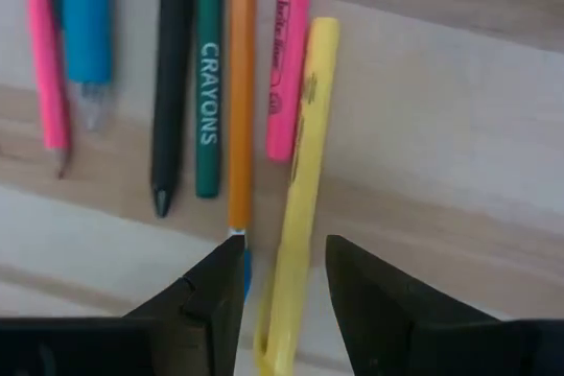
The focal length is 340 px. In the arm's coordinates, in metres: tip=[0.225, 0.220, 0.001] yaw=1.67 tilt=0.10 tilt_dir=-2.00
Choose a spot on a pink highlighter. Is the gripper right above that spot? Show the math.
Pink highlighter: pixel (286, 77)
Spot straight below the gripper: (286, 233)
Offset right in the image ≈ -0.002 m
Offset up in the image ≈ 0.051 m
Image right, in the arm's axes = (cos(yaw), sin(yaw)) = (cos(1.67), sin(1.67)) = (-0.099, 0.995)
Image up, in the arm's axes = (-sin(yaw), cos(yaw)) = (-0.995, -0.099)
Move = offset right × image right + offset up × image up = -0.002 × (-0.099, 0.995) + 0.051 × (-0.995, -0.099) = (-0.051, -0.007) m
Target = tip + move = (0.225, 0.220) + (-0.051, -0.007) = (0.174, 0.213) m
Length of the move = √((-0.051)² + (-0.007)²) = 0.051 m
Lined up (within 0.02 m)? 0.051 ≥ 0.02, so no
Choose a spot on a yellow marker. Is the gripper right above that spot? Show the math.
Yellow marker: pixel (297, 198)
Spot straight below the gripper: (286, 233)
Offset right in the image ≈ 0.003 m
Offset up in the image ≈ 0.013 m
Image right, in the arm's axes = (cos(yaw), sin(yaw)) = (cos(1.67), sin(1.67)) = (-0.099, 0.995)
Image up, in the arm's axes = (-sin(yaw), cos(yaw)) = (-0.995, -0.099)
Move = offset right × image right + offset up × image up = 0.003 × (-0.099, 0.995) + 0.013 × (-0.995, -0.099) = (-0.013, 0.002) m
Target = tip + move = (0.225, 0.220) + (-0.013, 0.002) = (0.212, 0.222) m
Length of the move = √((-0.013)² + 0.002²) = 0.013 m
Lined up (within 0.02 m)? 0.013 < 0.02, so yes
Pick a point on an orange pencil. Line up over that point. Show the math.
Orange pencil: pixel (241, 110)
Spot straight below the gripper: (286, 233)
Offset right in the image ≈ -0.016 m
Offset up in the image ≈ 0.042 m
Image right, in the arm's axes = (cos(yaw), sin(yaw)) = (cos(1.67), sin(1.67)) = (-0.099, 0.995)
Image up, in the arm's axes = (-sin(yaw), cos(yaw)) = (-0.995, -0.099)
Move = offset right × image right + offset up × image up = -0.016 × (-0.099, 0.995) + 0.042 × (-0.995, -0.099) = (-0.040, -0.020) m
Target = tip + move = (0.225, 0.220) + (-0.040, -0.020) = (0.185, 0.200) m
Length of the move = √((-0.040)² + (-0.020)²) = 0.045 m
Lined up to begin with (within 0.02 m)? 0.045 ≥ 0.02, so no
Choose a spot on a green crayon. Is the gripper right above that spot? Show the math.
Green crayon: pixel (208, 99)
Spot straight below the gripper: (286, 233)
Offset right in the image ≈ -0.027 m
Offset up in the image ≈ 0.045 m
Image right, in the arm's axes = (cos(yaw), sin(yaw)) = (cos(1.67), sin(1.67)) = (-0.099, 0.995)
Image up, in the arm's axes = (-sin(yaw), cos(yaw)) = (-0.995, -0.099)
Move = offset right × image right + offset up × image up = -0.027 × (-0.099, 0.995) + 0.045 × (-0.995, -0.099) = (-0.042, -0.031) m
Target = tip + move = (0.225, 0.220) + (-0.042, -0.031) = (0.183, 0.189) m
Length of the move = √((-0.042)² + (-0.031)²) = 0.052 m
Lined up (within 0.02 m)? 0.052 ≥ 0.02, so no
